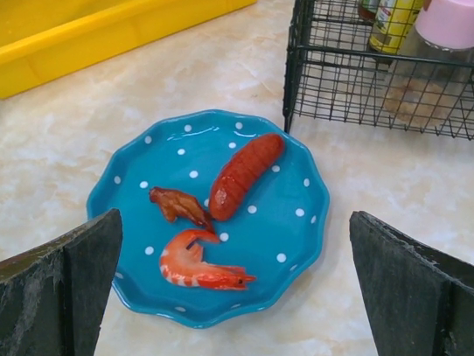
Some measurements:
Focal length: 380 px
1. In a Cartesian frame with y pointing up over the image, would subtracting the y of the red sausage at pixel (245, 177) from the y of the orange-pink prawn at pixel (200, 265) give a negative or positive number?
negative
2. If the photo is cropped starting at the lower edge, would the red sausage at pixel (245, 177) be removed before the orange-pink prawn at pixel (200, 265)?
no
